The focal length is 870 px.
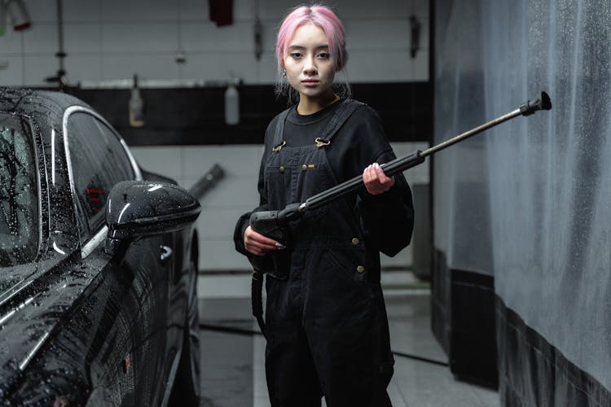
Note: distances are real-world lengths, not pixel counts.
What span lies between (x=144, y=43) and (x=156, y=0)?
0.34 metres

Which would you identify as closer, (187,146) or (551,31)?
(551,31)

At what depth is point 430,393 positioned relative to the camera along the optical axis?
389 cm

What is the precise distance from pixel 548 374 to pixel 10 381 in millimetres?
1900

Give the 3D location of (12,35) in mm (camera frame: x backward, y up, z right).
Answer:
(-6566, 1266, -2204)

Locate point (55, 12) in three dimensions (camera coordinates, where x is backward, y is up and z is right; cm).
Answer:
(-658, 144, -188)

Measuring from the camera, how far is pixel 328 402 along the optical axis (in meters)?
2.01

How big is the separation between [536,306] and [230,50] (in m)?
4.30

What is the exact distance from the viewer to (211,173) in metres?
6.62

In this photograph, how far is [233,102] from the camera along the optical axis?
21.5 feet

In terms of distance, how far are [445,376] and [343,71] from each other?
8.02 feet

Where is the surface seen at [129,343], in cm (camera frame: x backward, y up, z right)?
(-181, -29, -36)

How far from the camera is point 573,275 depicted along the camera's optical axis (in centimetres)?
244

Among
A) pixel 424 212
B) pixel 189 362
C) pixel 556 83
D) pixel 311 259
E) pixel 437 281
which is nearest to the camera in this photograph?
pixel 311 259

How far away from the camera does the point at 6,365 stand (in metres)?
1.30

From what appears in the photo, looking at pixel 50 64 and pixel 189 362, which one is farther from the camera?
pixel 50 64

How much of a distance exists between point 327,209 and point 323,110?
9.3 inches

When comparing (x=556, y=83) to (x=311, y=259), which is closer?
(x=311, y=259)

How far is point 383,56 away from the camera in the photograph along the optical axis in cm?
663

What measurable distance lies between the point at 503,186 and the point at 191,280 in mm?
1281

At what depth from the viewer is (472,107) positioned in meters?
3.98

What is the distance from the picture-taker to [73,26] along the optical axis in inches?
260

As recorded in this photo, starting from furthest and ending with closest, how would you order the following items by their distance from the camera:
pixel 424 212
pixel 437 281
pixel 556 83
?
1. pixel 424 212
2. pixel 437 281
3. pixel 556 83
